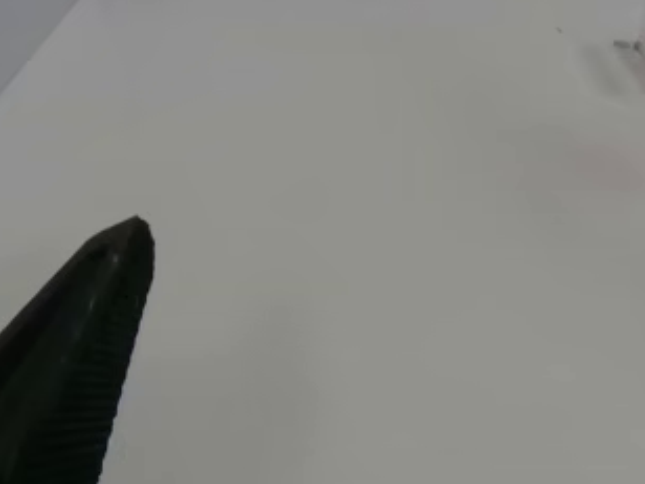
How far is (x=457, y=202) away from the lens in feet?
1.190

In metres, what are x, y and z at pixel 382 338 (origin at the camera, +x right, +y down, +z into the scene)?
(0.027, 0.042, 0.294)

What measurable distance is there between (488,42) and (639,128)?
0.469 feet

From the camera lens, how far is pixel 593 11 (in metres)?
0.533

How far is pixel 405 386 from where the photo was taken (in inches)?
10.78

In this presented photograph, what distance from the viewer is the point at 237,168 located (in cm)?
40.0

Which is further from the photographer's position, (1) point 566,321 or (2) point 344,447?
(1) point 566,321

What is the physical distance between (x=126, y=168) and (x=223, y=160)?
57mm

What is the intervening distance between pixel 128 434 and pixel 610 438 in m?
0.186

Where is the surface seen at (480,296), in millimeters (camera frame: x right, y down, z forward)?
(73, 25, 310)

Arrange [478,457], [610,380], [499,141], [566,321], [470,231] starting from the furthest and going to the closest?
[499,141] → [470,231] → [566,321] → [610,380] → [478,457]

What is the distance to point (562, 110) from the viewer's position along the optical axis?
1.401ft

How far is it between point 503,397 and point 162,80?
0.337 metres

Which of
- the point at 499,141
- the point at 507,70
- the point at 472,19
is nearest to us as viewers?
the point at 499,141

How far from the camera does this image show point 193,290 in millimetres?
324

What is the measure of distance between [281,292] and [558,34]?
326 millimetres

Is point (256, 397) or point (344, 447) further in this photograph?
point (256, 397)

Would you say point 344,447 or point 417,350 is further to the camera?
point 417,350

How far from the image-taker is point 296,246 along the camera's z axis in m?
0.344

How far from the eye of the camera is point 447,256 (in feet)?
1.087

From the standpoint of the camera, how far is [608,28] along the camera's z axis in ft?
1.671

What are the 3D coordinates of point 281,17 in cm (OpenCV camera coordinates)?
(-3.2, -18.0, 55.4)

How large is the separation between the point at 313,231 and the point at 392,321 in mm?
74
